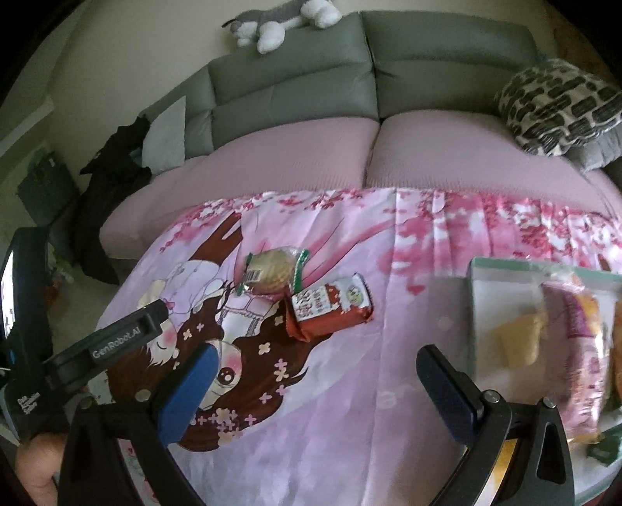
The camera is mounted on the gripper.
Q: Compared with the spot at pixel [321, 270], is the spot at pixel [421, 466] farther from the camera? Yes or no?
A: No
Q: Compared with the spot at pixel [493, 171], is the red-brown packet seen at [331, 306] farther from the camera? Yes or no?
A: No
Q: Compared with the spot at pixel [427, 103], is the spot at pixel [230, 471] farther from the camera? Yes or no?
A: No
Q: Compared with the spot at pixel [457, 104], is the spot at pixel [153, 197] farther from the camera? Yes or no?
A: Yes
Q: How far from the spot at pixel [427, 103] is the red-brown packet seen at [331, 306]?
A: 82.4 cm
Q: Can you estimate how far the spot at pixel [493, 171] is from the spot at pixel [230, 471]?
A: 53.9 cm
